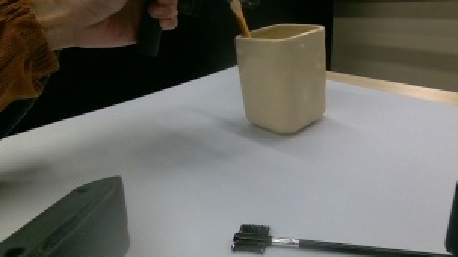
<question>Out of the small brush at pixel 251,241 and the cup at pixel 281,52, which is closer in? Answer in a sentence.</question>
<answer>In the depth comparison of the small brush at pixel 251,241 and the cup at pixel 281,52, the closer one is the small brush.</answer>
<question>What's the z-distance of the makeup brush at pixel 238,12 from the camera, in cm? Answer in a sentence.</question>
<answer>The makeup brush at pixel 238,12 has a depth from the camera of 37.5 cm.</answer>
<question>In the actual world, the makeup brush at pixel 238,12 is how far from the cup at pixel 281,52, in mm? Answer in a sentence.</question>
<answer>The segment joining the makeup brush at pixel 238,12 and the cup at pixel 281,52 has a length of 87 mm.</answer>
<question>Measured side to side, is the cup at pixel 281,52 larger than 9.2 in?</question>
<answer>no</answer>
